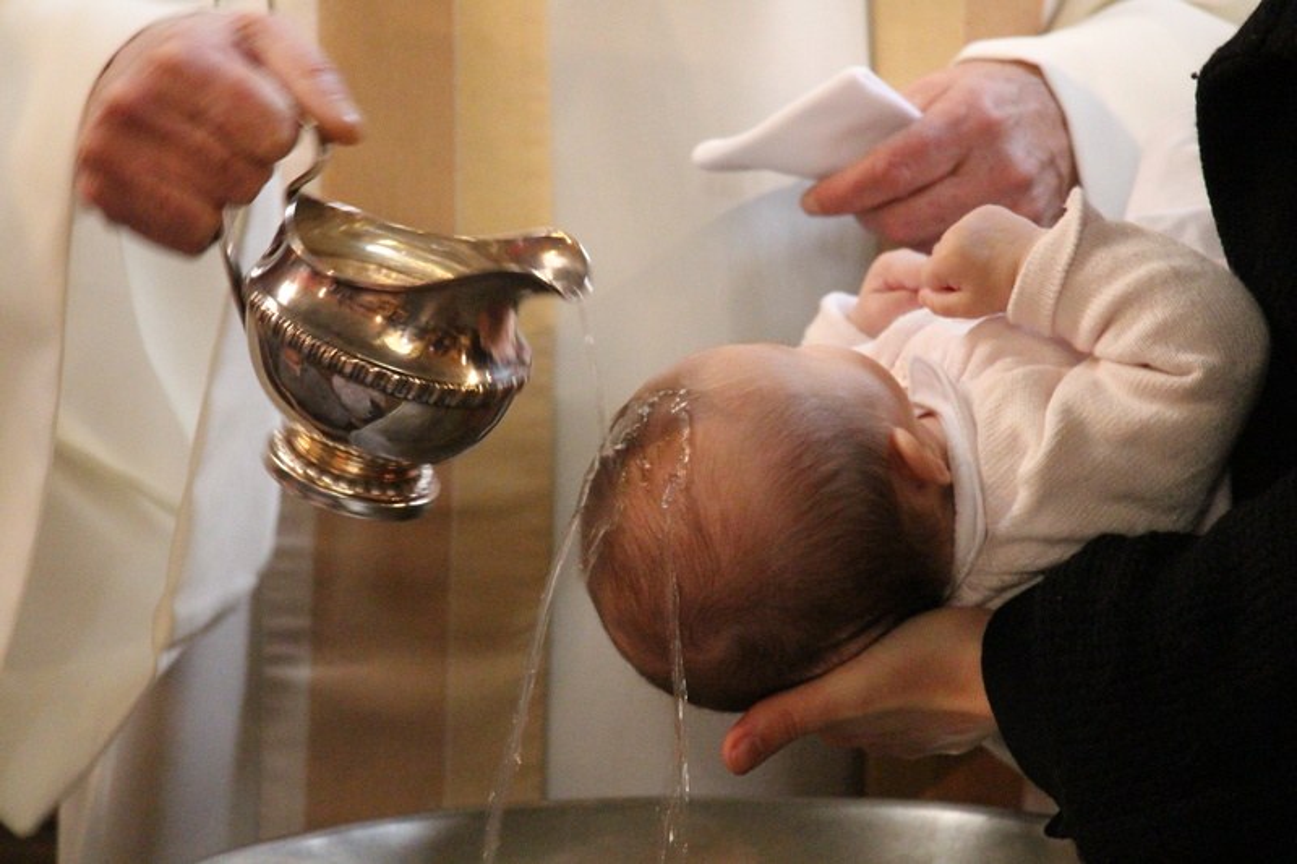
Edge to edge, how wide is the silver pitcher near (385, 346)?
104mm
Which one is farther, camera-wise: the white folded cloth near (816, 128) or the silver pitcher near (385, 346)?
the white folded cloth
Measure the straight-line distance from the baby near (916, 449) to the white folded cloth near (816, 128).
177mm
